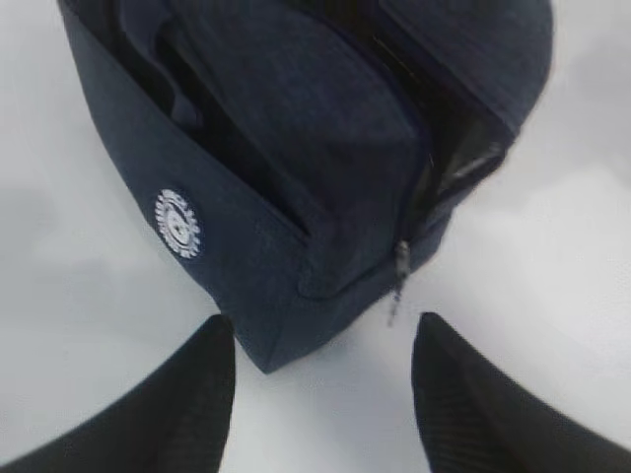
Point to a white logo.
(176, 224)
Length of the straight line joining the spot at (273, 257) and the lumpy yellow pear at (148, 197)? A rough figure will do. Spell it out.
Lumpy yellow pear not visible.
What's the depth to the spot at (581, 144)? A rough figure will do. Spell it out.
Thirty-eight centimetres.
Of the spot at (182, 226) and the spot at (598, 372), which one is farther from the camera?
The spot at (598, 372).
